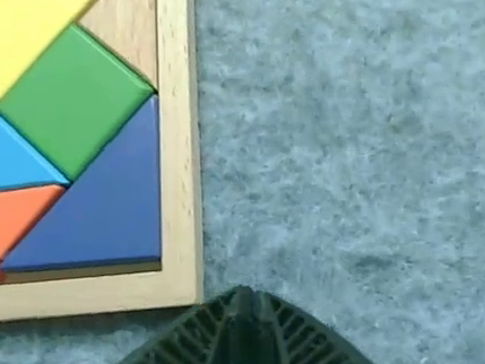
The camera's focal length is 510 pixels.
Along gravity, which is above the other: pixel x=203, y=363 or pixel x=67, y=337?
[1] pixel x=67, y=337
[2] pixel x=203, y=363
[2] pixel x=203, y=363
